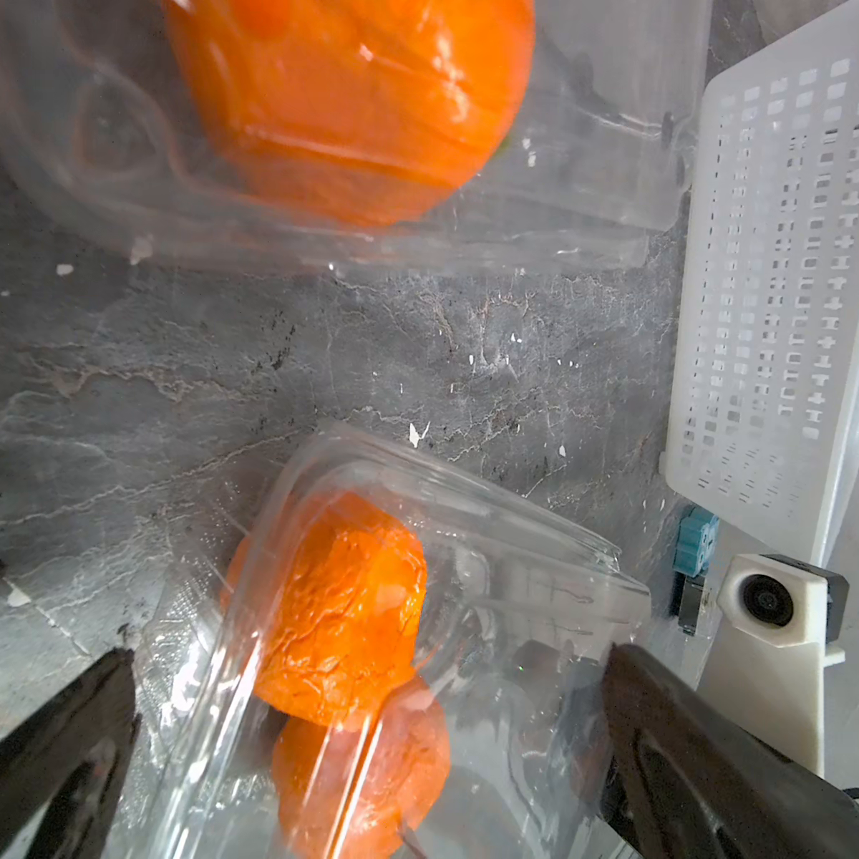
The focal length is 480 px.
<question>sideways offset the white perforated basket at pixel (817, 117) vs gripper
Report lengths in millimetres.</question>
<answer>Probably 244 mm to the right.</answer>
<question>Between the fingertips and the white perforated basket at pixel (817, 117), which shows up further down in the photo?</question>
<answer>The fingertips are further down in the photo.</answer>
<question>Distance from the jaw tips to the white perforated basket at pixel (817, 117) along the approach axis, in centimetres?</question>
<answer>24 cm in the pointing direction.</answer>
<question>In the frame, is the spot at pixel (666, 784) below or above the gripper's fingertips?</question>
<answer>In the frame, the spot at pixel (666, 784) is below the gripper's fingertips.</answer>
